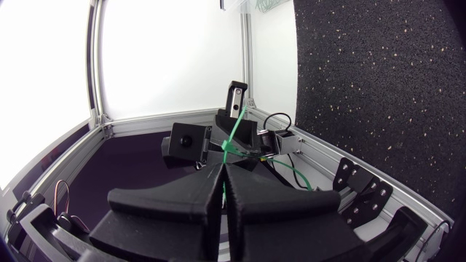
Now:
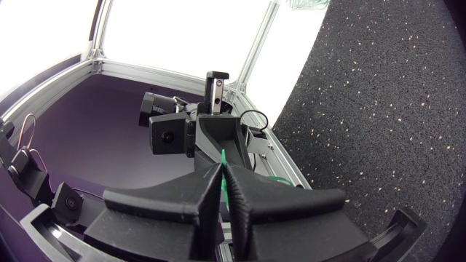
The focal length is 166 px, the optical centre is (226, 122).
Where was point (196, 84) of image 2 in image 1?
[210, 116]
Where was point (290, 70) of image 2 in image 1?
[287, 66]
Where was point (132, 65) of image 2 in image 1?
[141, 120]
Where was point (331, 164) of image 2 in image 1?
[361, 125]
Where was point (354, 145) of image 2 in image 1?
[372, 97]
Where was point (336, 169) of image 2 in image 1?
[367, 127]
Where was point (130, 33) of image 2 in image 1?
[129, 91]
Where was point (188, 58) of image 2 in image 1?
[192, 95]
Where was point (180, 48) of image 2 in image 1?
[180, 88]
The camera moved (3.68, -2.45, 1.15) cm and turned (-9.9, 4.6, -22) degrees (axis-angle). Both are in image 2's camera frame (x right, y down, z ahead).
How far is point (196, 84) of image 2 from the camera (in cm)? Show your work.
Same point in image 1: (210, 116)
Lens distortion: small
Corrected for the turn = (210, 116) rotated by (9.9, -4.6, 22) degrees = (205, 79)
Parallax in x = 205 - 196 = 9 px, too small to triangulate
Estimated depth ≈ 74.9 cm
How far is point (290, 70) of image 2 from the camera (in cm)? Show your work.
Same point in image 1: (287, 66)
Lens distortion: too large to triangulate
Estimated depth ≈ 49.9 cm
